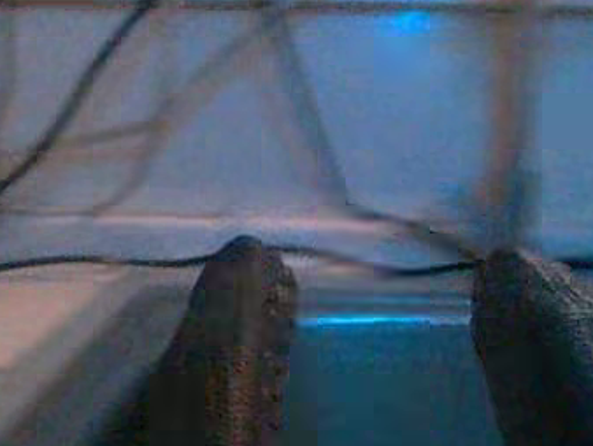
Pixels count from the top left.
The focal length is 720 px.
Q: camera to the spot at pixel (411, 197) distance pls
[A] 752 mm
[B] 1056 mm
[C] 535 mm
[D] 381 mm
A: C
Q: Seen from the camera, which is farther off, the spot at pixel (30, 355) or the spot at pixel (402, 281)?
[A] the spot at pixel (402, 281)
[B] the spot at pixel (30, 355)
A: A
Q: How far away from the viewer does the spot at pixel (520, 74) sit?
[A] 303 mm
[B] 495 mm
A: B
Q: How far is the spot at pixel (453, 237) from me, looking through this camera?
[A] 525 mm
[B] 337 mm
A: A
Q: What distance is the spot at pixel (190, 223) from the camera at?
[A] 263 mm
[B] 553 mm
A: B
Q: What's the camera's distance to the spot at pixel (206, 4)?
[A] 496 mm
[B] 1035 mm
[C] 2163 mm
A: A
Q: How far is the spot at pixel (30, 355) located from the spot at pixel (453, 237)?
[A] 174 mm
[B] 100 mm
[C] 300 mm
[D] 58 mm
A: C
